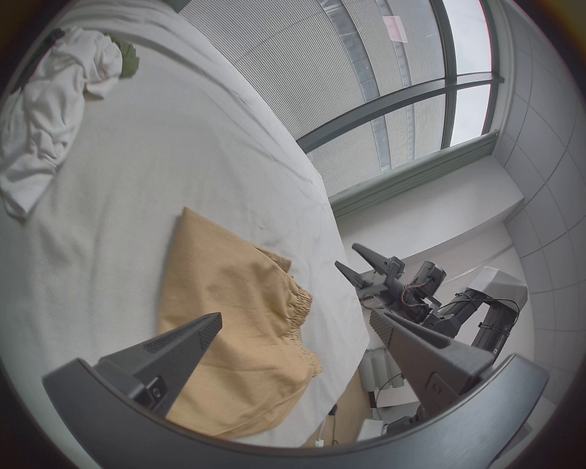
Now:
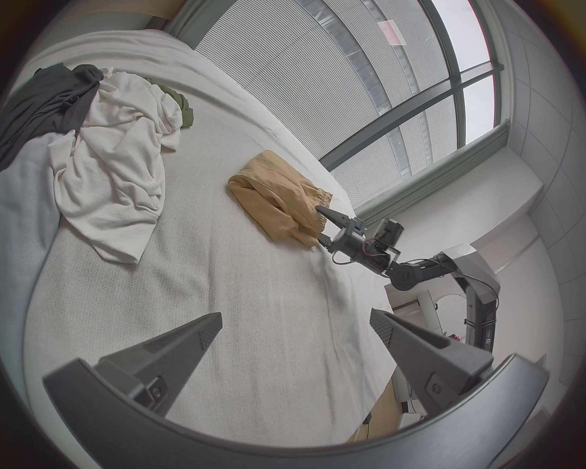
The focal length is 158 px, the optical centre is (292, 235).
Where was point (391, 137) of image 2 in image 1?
[375, 127]
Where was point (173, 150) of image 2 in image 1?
[101, 98]
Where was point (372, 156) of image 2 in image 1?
[353, 143]
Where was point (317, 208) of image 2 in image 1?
moved
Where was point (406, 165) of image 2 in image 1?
[387, 158]
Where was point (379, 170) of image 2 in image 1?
[359, 158]
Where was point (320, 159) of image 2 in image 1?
[298, 140]
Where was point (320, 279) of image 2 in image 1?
hidden
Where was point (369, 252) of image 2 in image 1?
moved
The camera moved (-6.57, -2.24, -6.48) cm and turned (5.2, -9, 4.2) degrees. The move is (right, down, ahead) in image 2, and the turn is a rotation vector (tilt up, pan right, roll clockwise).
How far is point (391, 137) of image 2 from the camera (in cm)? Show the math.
Match in image 1: (375, 127)
Lens distortion: too large to triangulate
Estimated depth ≈ 111.8 cm
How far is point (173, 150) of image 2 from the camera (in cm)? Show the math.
Match in image 1: (101, 98)
Lens distortion: too large to triangulate
Estimated depth ≈ 19.5 cm
